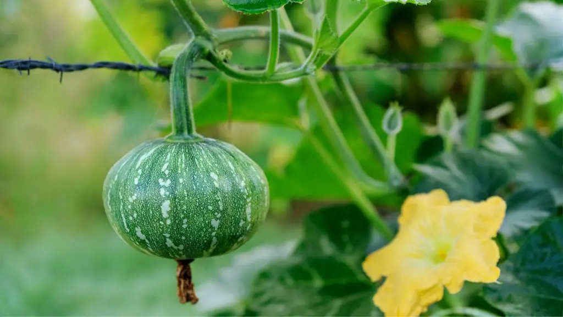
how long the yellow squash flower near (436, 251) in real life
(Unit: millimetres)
I'd put the yellow squash flower near (436, 251) at 133 mm.
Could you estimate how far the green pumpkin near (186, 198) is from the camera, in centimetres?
The depth is 62.2 cm.
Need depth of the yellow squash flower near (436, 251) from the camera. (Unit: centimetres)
73.8 cm or so.
